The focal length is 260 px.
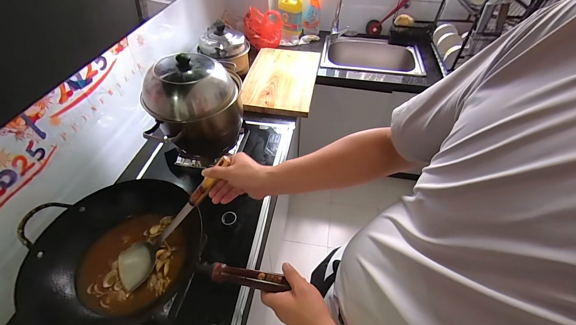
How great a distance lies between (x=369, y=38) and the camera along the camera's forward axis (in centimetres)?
161.3

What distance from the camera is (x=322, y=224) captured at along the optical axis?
62.57 inches

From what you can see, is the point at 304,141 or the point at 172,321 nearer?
the point at 172,321

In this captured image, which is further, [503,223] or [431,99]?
[431,99]

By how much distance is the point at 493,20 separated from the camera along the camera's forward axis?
100.9cm

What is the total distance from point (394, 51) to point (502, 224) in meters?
1.664

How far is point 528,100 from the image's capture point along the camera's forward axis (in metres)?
0.208

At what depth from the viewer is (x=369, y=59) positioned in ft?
5.389

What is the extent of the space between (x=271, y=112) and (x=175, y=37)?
0.602 metres

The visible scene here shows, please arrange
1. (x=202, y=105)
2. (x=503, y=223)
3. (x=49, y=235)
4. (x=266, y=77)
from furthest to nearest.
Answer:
(x=266, y=77)
(x=202, y=105)
(x=49, y=235)
(x=503, y=223)

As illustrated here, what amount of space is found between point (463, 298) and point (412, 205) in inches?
4.60

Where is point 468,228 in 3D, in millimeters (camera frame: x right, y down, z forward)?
(153, 56, 220)

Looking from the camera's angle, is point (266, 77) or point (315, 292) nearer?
point (315, 292)

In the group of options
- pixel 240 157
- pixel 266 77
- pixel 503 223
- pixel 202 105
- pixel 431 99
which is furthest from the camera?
pixel 266 77

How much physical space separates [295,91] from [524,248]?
111.5 centimetres

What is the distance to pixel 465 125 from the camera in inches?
9.98

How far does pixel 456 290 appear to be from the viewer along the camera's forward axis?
0.217 meters

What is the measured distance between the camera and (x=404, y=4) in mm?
1464

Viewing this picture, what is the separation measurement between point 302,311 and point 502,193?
0.304 metres

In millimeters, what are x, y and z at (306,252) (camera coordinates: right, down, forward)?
(105, 525, 1506)

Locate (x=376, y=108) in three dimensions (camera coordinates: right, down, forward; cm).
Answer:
(47.5, -28.7, 138.4)

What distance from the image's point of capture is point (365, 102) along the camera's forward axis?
1379mm
